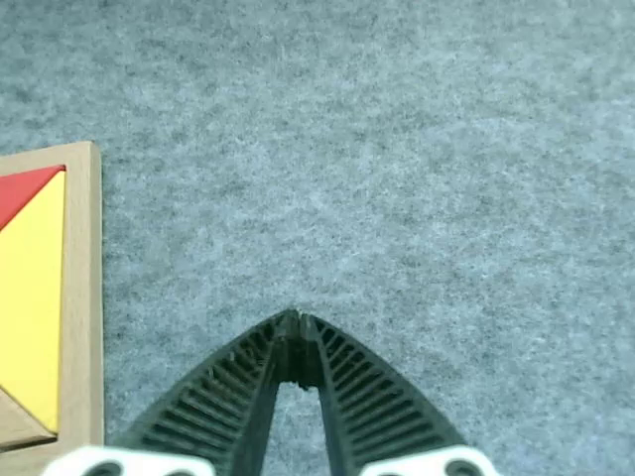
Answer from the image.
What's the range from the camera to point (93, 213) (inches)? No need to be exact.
7 inches

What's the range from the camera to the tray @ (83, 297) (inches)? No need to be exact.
6 inches

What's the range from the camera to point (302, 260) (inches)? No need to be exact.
6 inches

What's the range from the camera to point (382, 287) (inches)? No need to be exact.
6 inches

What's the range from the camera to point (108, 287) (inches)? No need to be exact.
6 inches

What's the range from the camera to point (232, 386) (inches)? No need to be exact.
4 inches

